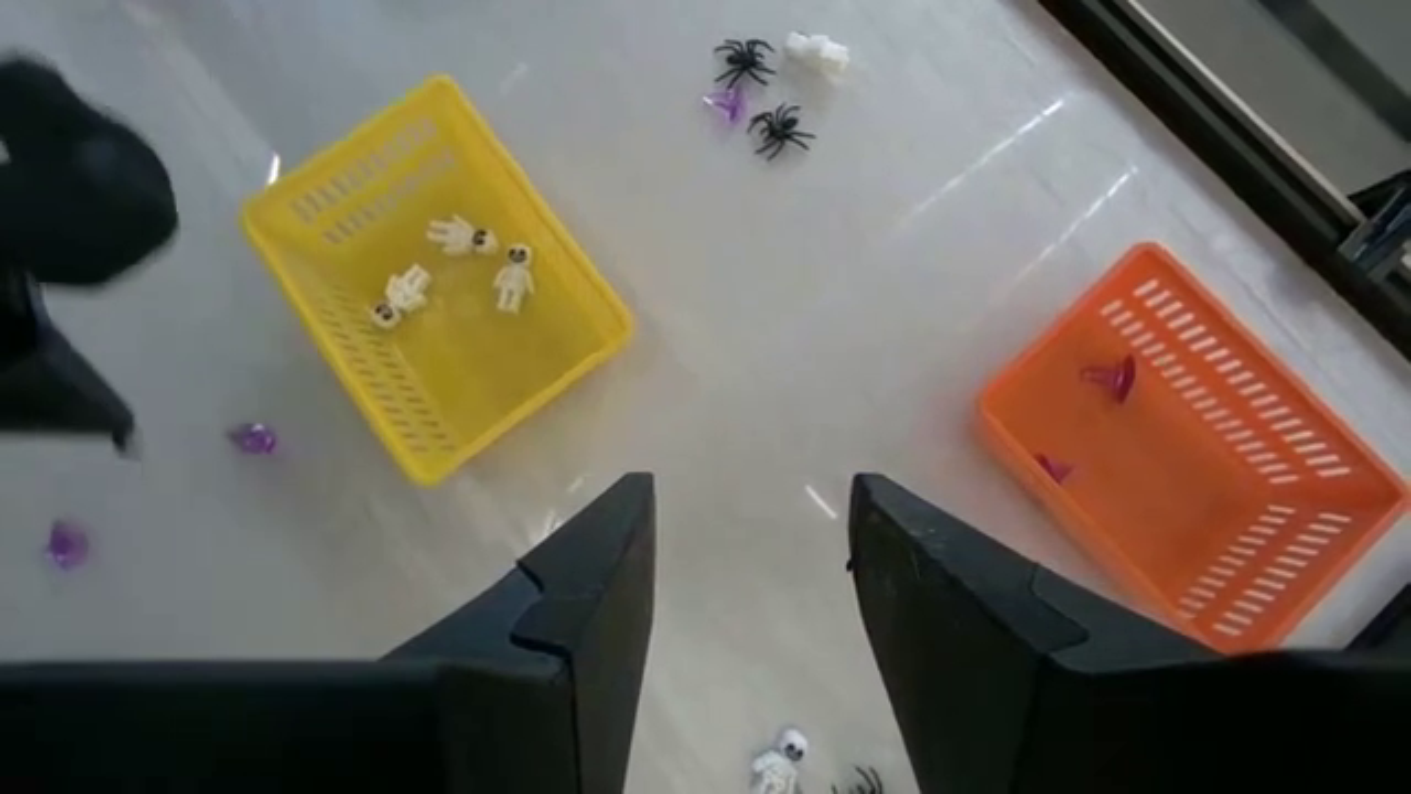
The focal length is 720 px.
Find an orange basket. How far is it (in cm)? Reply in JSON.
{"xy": [1191, 444], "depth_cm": 35.0}
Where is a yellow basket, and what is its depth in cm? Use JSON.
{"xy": [444, 274], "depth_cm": 35.8}
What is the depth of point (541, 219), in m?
0.319
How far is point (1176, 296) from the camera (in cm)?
31.6
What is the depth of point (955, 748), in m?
0.075
